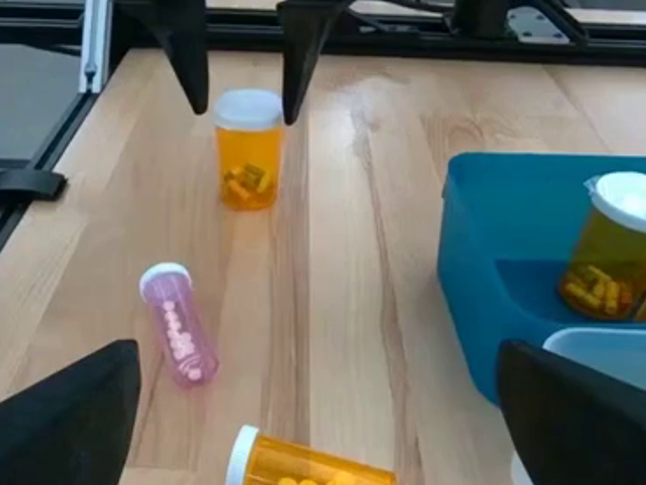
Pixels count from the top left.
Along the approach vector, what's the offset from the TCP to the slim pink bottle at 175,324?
151 mm

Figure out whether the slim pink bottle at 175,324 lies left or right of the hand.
left

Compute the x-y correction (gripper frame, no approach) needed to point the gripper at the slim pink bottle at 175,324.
52 mm left, 69 mm down

